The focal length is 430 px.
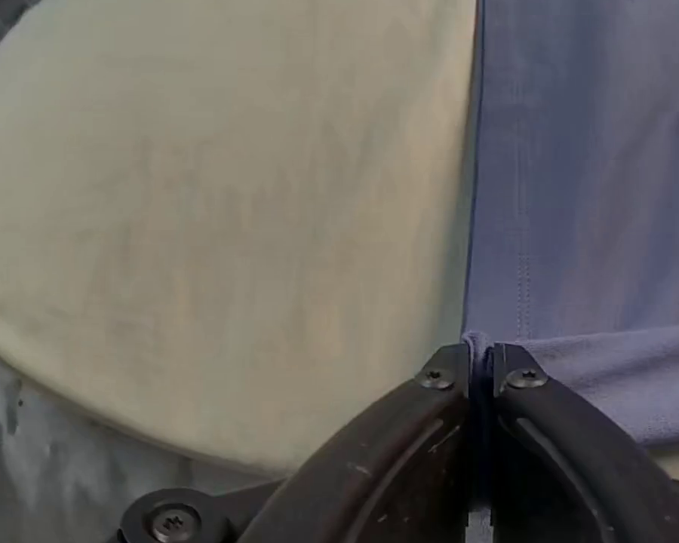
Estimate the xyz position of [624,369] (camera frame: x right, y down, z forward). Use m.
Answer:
(0.090, 0.038, 0.121)

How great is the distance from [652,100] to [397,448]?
0.625 feet

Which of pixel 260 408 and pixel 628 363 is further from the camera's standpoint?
pixel 260 408

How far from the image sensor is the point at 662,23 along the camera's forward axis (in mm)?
161

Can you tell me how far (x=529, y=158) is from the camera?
168mm

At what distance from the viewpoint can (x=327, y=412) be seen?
0.167 meters

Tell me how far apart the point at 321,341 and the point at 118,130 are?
0.228 metres

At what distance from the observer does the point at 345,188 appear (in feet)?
0.651

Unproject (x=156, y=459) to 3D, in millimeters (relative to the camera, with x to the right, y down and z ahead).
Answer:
(-91, 91, 190)

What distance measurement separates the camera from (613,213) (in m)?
0.145

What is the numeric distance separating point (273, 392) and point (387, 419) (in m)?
0.104

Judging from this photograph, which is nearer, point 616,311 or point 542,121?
point 616,311

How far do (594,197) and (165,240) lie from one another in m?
0.213

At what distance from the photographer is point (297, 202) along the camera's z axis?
0.676 ft

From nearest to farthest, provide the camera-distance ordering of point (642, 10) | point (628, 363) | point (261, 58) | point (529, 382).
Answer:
point (529, 382) < point (628, 363) < point (642, 10) < point (261, 58)

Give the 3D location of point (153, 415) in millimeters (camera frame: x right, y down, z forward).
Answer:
(-89, 69, 191)

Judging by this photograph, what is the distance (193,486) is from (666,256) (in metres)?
0.222

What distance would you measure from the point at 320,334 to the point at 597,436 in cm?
12.5

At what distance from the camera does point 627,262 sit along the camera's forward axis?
0.137 m

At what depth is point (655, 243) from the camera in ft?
0.441

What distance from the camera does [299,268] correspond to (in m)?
0.193

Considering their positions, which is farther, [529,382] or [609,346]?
[609,346]

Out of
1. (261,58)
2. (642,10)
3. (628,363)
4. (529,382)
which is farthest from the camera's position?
(261,58)
